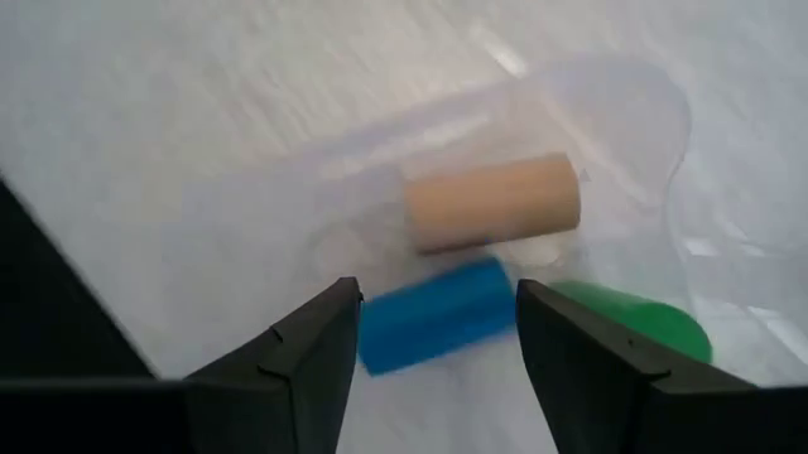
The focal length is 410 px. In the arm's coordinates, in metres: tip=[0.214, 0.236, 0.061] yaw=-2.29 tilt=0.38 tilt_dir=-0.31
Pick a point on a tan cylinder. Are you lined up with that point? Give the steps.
Tan cylinder: pixel (511, 201)
Spot straight below the gripper: (449, 274)
Offset right in the picture ≈ 0.022 m
Offset up in the picture ≈ 0.026 m
Picture right, in the arm's axes = (cos(yaw), sin(yaw)) = (cos(-2.29), sin(-2.29)) = (-0.659, -0.752)
Picture up, in the arm's axes = (-sin(yaw), cos(yaw)) = (0.752, -0.659)
Move = offset right · picture right + offset up · picture up = 0.022 · (-0.659, -0.752) + 0.026 · (0.752, -0.659) = (0.005, -0.034) m
Target = tip + move = (0.214, 0.236) + (0.005, -0.034) = (0.219, 0.202) m
Distance to move = √(0.005² + (-0.034)²) = 0.034 m
Lined up (within 0.02 m)? 0.034 ≥ 0.02, so no
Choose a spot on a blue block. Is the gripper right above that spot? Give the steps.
Blue block: pixel (438, 314)
Spot straight below the gripper: (449, 274)
Offset right in the picture ≈ -0.003 m
Offset up in the picture ≈ -0.013 m
Picture right, in the arm's axes = (cos(yaw), sin(yaw)) = (cos(-2.29), sin(-2.29)) = (-0.659, -0.752)
Picture up, in the arm's axes = (-sin(yaw), cos(yaw)) = (0.752, -0.659)
Move = offset right · picture right + offset up · picture up = -0.003 · (-0.659, -0.752) + (-0.013) · (0.752, -0.659) = (-0.008, 0.011) m
Target = tip + move = (0.214, 0.236) + (-0.008, 0.011) = (0.206, 0.247) m
Distance to move = √((-0.008)² + 0.011²) = 0.014 m
Lined up (within 0.02 m)? 0.014 < 0.02, so yes
